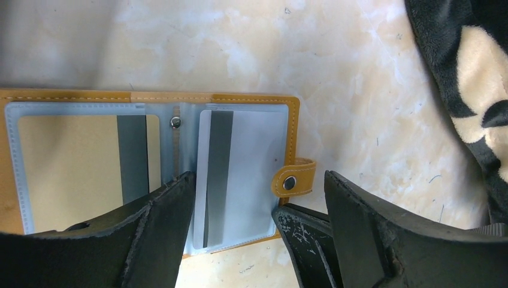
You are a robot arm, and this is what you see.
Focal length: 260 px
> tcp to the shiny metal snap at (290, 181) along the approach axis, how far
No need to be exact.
8 mm
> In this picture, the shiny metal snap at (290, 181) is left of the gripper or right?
right
